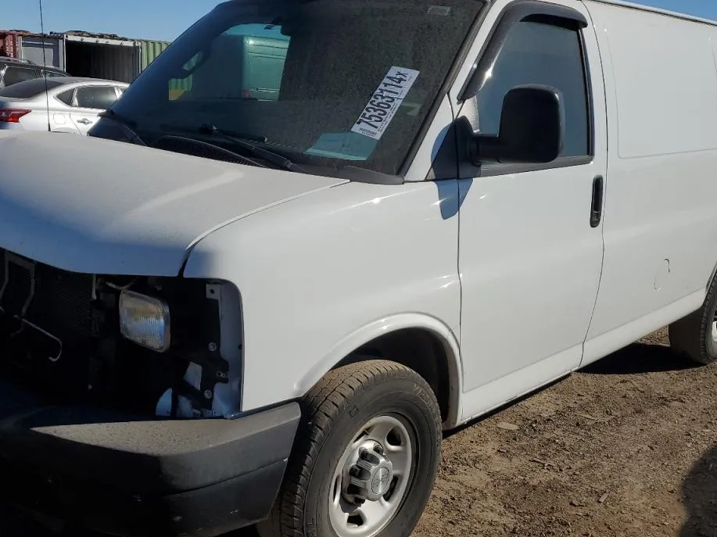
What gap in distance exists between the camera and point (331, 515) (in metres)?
3.01

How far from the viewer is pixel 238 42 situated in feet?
13.1

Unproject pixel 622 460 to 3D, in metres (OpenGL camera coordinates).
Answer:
(1.38, -1.01, -4.44)

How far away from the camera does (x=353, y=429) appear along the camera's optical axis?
2.89m

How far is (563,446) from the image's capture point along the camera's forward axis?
4561 millimetres

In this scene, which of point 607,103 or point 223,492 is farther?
point 607,103

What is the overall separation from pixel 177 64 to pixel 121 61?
21006 millimetres

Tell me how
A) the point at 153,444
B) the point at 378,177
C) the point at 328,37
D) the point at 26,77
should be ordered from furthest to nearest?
the point at 26,77
the point at 328,37
the point at 378,177
the point at 153,444

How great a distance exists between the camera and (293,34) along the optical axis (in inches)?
149

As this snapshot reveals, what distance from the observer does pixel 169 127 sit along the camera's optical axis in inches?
145

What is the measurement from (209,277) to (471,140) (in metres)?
1.29

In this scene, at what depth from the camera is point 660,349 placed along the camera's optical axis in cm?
643

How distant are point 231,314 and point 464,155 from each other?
121 centimetres

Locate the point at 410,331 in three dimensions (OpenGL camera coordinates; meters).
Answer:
(0.20, -0.24, -3.26)

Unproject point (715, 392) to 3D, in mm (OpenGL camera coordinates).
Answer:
(2330, -812, -5561)

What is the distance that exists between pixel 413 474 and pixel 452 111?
141 centimetres

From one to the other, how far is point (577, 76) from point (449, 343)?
1491 millimetres

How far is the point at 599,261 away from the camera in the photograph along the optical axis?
13.5ft

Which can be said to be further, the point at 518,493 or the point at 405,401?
the point at 518,493

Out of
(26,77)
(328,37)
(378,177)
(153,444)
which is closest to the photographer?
(153,444)

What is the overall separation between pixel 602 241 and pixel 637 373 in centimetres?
211

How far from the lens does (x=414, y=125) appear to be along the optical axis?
126 inches

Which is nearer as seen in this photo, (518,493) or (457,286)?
(457,286)
